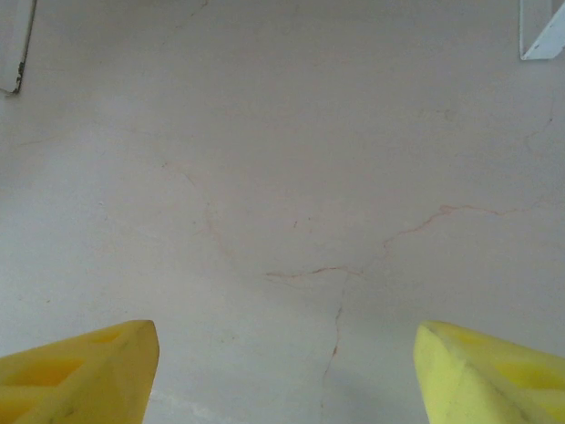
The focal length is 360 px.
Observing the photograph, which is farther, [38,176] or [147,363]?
[38,176]

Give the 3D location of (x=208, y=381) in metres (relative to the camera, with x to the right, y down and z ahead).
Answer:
(-0.034, 0.078, 0.164)

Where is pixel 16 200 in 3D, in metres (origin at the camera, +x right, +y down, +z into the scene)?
(-0.154, -0.007, 0.205)

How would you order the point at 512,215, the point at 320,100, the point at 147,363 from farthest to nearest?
the point at 320,100 > the point at 512,215 > the point at 147,363

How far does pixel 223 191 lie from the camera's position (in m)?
0.175

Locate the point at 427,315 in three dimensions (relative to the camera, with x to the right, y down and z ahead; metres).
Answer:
(0.060, 0.042, 0.147)

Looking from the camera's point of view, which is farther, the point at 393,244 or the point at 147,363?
the point at 393,244

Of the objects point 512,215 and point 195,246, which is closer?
point 512,215

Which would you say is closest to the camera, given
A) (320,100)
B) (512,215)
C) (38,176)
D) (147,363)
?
(147,363)

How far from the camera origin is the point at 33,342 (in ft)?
0.618

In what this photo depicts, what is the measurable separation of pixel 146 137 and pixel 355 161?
11.1cm

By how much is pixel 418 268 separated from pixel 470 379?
86 millimetres

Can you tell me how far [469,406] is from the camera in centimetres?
6.8

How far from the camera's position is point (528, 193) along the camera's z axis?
0.144 metres

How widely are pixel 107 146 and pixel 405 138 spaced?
0.155 metres

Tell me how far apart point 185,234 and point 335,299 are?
0.259ft

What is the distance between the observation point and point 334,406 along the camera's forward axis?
0.150 meters

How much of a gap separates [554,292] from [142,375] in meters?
0.149

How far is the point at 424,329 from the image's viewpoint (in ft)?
0.293

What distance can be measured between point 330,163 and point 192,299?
0.091 meters

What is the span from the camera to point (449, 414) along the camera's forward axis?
0.076 meters

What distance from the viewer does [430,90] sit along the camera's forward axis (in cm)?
15.9

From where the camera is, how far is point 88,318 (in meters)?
0.183
